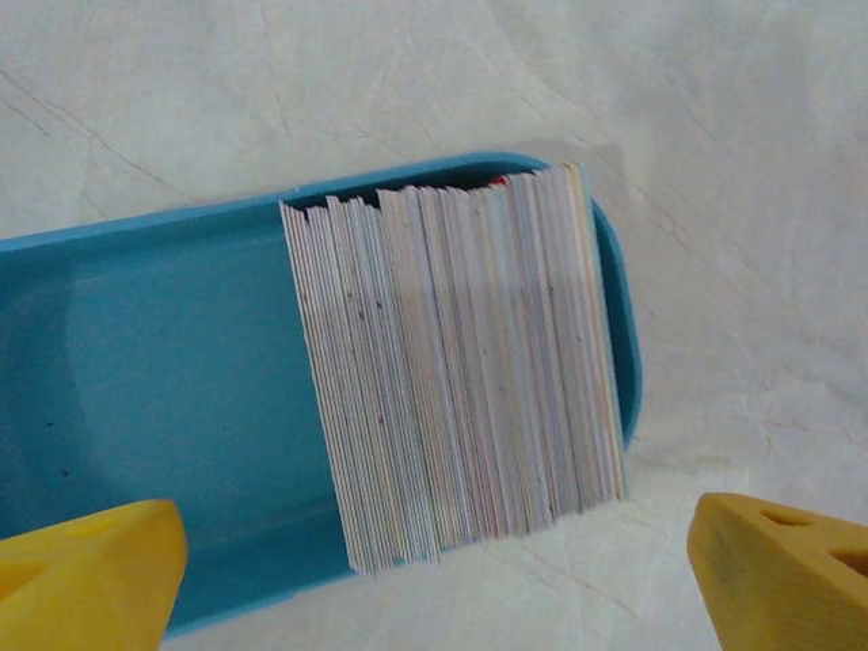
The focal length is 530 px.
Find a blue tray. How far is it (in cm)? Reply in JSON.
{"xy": [155, 373], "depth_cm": 16.3}
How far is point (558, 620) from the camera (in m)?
0.200
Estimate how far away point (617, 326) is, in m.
0.152
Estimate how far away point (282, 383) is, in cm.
17.1
